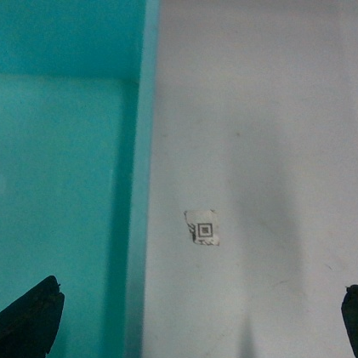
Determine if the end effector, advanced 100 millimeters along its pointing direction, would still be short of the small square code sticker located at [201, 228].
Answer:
No
